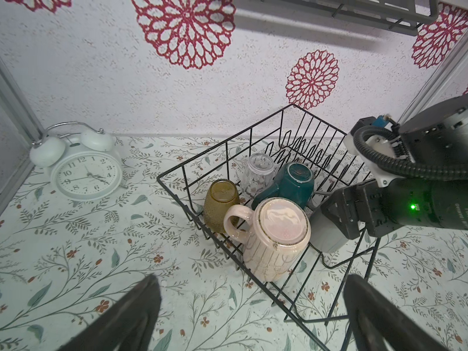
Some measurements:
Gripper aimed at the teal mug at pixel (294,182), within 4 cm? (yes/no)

no

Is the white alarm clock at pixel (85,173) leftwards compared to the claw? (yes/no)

yes

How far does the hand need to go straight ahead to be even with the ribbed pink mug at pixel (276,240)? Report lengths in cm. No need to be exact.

~13 cm

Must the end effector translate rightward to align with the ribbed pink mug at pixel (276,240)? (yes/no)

yes

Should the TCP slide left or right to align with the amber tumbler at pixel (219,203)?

left

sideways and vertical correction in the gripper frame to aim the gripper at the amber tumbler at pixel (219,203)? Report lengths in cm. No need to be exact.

left: 6 cm, down: 10 cm

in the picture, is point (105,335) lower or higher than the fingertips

lower

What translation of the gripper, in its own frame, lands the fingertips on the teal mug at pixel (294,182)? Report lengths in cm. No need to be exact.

right: 6 cm, down: 8 cm, forward: 23 cm

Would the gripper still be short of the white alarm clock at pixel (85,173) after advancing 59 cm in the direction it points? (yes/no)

no

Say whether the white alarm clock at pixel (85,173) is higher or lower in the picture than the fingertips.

higher

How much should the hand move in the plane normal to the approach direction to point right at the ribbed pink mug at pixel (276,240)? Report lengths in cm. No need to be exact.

right: 2 cm, down: 10 cm

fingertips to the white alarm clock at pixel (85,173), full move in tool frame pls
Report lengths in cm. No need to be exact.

left: 30 cm, down: 7 cm, forward: 24 cm

